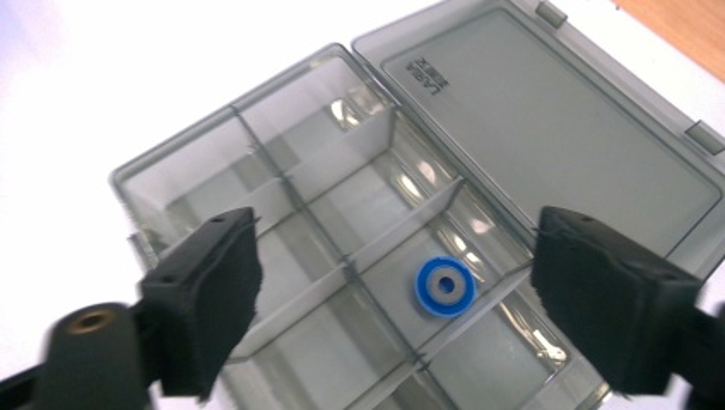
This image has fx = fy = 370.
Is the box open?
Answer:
Yes, the box is open.
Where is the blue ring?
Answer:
In a box compartment
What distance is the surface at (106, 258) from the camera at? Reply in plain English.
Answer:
About 0.198 m.
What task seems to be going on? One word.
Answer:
Sorting
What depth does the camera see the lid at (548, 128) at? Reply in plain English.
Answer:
Close to 0.213 m.
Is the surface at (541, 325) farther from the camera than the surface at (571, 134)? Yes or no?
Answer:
No.
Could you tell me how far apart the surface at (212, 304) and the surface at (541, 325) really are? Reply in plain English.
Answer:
roughly 0.170 m
